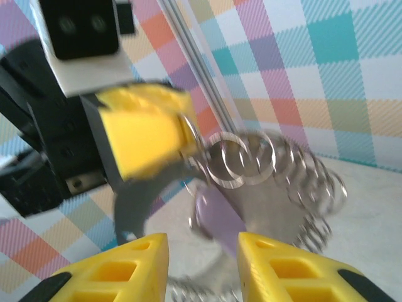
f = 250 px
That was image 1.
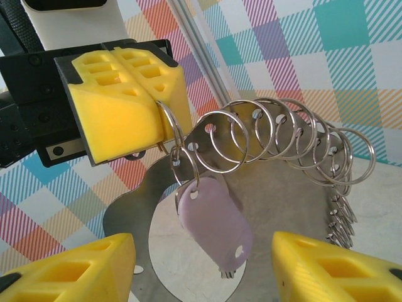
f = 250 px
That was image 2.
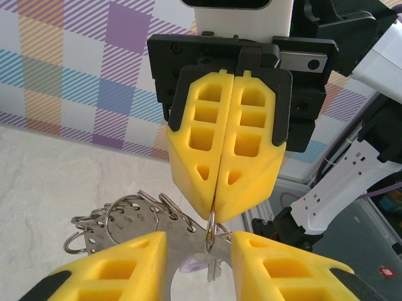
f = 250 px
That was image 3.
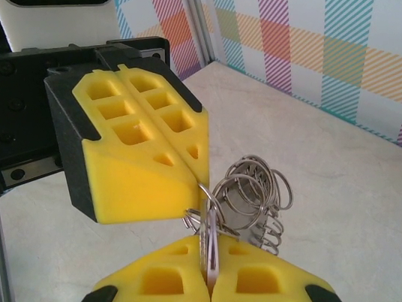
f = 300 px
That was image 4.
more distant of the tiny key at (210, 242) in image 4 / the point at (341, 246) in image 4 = point at (341, 246) in image 4
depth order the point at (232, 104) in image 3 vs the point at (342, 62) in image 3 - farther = point at (342, 62) in image 3
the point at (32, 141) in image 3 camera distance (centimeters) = 59.4
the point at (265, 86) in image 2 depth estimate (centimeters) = 71.1
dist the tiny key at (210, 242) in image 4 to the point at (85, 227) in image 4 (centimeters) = 58.7
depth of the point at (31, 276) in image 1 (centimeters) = 72.4
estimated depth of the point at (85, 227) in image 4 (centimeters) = 59.8
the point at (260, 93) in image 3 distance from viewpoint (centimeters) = 10.9
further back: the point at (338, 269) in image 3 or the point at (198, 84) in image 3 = point at (198, 84) in image 3
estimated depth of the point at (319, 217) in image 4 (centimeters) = 48.9
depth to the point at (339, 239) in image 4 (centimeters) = 45.6
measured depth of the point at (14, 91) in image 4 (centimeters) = 11.7
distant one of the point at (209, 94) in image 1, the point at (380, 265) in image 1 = point at (209, 94) in image 1
